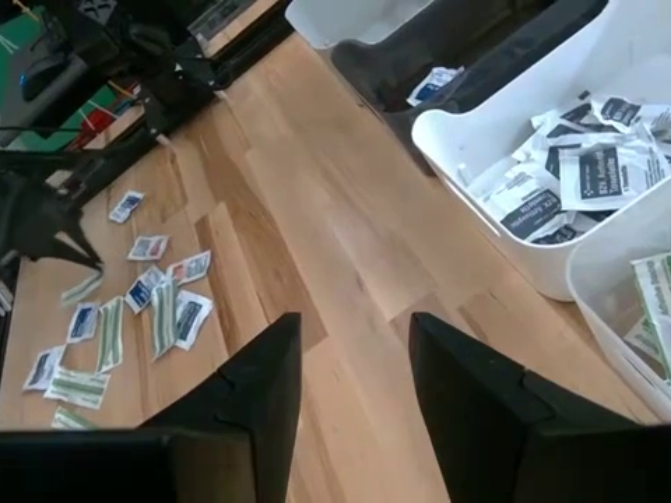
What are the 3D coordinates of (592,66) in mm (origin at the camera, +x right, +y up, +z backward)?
(179, 130, -320)

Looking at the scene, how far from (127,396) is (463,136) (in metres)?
0.367

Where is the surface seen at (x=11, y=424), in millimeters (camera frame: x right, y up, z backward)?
(-353, -188, -475)

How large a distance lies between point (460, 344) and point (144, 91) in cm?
75.8

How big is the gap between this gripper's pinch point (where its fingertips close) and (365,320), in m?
0.227

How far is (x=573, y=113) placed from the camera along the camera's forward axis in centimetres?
32.0

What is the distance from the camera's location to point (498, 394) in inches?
2.60

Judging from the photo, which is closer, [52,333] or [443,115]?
[443,115]

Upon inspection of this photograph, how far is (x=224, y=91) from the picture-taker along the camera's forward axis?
2.078ft

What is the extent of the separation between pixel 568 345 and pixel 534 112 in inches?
6.59

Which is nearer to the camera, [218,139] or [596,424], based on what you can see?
[596,424]

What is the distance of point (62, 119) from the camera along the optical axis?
0.886 meters

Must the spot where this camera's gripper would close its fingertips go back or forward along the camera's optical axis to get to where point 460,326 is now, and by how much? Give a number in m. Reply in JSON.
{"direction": "forward", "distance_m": 0.188}

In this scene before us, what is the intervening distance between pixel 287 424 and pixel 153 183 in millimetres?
582

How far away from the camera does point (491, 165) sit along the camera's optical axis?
0.341 m

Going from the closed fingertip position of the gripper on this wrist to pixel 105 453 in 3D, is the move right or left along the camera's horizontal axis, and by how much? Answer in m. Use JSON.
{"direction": "left", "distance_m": 0.024}

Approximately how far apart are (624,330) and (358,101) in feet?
1.077

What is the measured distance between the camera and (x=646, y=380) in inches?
7.49

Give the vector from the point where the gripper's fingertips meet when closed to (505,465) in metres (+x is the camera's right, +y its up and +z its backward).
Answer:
(0.017, -0.012, 0.046)

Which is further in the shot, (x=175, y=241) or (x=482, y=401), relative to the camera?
(x=175, y=241)

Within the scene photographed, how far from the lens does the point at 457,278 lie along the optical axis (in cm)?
31.6

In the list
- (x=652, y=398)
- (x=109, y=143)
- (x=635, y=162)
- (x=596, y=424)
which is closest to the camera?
(x=596, y=424)

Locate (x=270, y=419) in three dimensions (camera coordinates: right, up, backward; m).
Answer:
(-0.010, -0.026, -0.068)

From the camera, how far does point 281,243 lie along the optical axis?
1.371 feet

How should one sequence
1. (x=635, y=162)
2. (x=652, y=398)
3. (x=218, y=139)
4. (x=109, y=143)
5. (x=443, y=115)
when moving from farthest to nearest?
(x=109, y=143) > (x=218, y=139) > (x=443, y=115) > (x=635, y=162) > (x=652, y=398)

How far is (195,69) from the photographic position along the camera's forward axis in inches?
25.04
